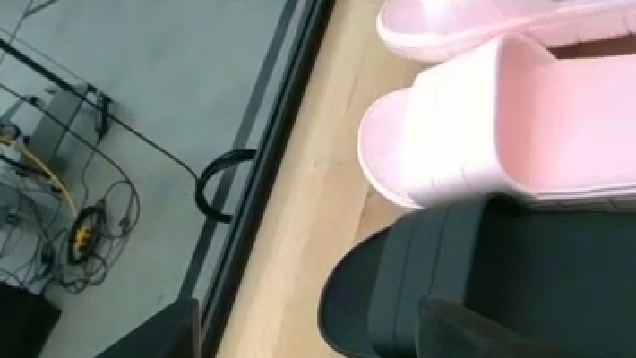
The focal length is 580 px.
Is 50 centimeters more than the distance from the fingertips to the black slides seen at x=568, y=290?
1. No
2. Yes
2. Yes
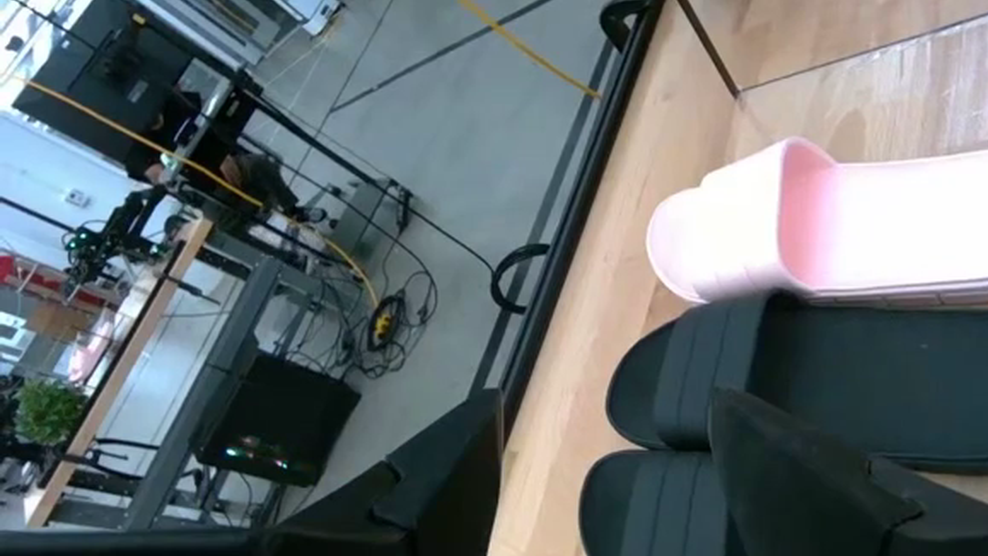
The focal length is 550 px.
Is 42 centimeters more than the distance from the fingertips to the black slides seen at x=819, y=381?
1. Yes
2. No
1. Yes
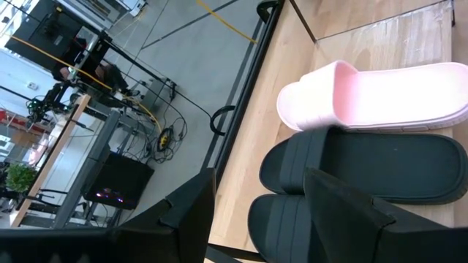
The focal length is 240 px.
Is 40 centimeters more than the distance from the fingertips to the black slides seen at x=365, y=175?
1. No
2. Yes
2. Yes
